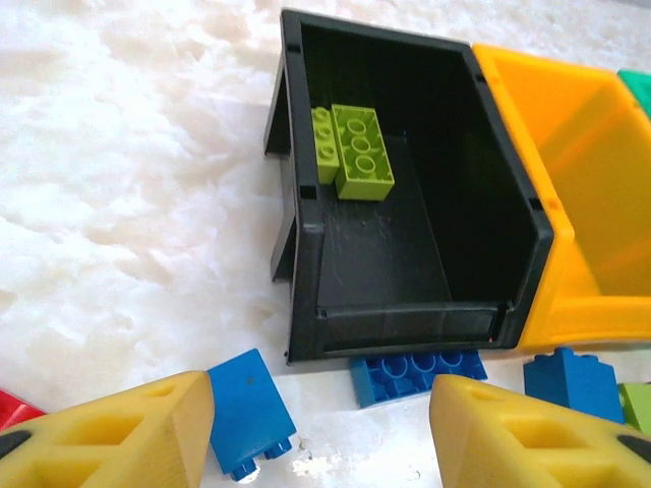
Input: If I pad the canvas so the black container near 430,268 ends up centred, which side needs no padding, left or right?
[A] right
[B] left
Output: B
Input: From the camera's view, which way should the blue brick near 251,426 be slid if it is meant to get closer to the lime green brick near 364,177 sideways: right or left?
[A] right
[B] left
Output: A
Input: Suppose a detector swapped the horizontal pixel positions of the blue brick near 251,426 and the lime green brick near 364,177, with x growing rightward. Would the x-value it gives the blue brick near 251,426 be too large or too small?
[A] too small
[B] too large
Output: B
